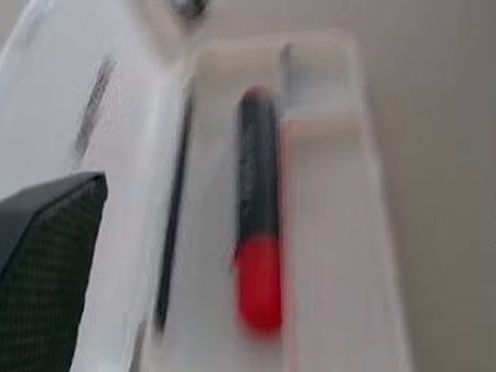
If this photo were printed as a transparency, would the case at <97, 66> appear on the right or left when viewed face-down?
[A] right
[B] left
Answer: A
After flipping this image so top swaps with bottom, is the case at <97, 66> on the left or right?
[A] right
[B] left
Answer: B
